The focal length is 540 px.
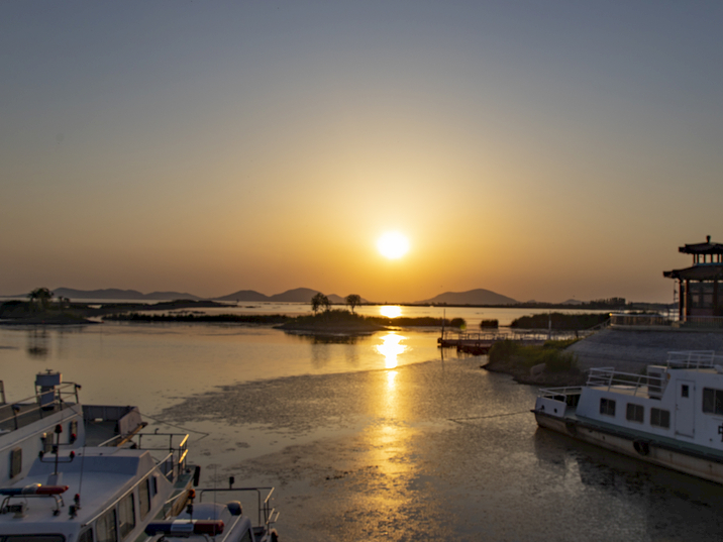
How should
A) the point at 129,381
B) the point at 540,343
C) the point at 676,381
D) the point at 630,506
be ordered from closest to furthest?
the point at 630,506 < the point at 676,381 < the point at 129,381 < the point at 540,343

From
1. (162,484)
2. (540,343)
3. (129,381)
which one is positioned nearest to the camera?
(162,484)

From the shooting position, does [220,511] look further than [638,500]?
No

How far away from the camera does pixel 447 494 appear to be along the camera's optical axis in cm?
2085

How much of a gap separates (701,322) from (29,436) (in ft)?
155

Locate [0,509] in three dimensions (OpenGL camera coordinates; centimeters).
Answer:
(-685, -459, -1102)

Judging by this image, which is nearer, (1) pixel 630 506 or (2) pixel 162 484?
(2) pixel 162 484

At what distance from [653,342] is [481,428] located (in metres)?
22.6

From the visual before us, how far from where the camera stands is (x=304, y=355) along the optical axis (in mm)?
79819

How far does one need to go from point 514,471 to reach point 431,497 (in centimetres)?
517

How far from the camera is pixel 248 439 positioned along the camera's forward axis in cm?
2956

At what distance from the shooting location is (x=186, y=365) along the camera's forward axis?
2505 inches

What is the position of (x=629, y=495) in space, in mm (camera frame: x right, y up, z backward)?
(10616, -8895, -20210)

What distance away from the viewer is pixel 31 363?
65046 millimetres

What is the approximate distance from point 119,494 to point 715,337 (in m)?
44.3

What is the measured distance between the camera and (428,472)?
23729 millimetres

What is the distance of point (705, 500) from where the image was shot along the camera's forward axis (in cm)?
1915

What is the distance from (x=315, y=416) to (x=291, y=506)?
16.4m

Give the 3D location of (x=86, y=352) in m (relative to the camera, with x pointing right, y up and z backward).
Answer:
(-38.09, -11.61, -79.76)

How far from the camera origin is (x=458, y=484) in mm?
21927

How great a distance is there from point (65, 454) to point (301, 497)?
30.1 ft

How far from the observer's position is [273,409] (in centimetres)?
3819
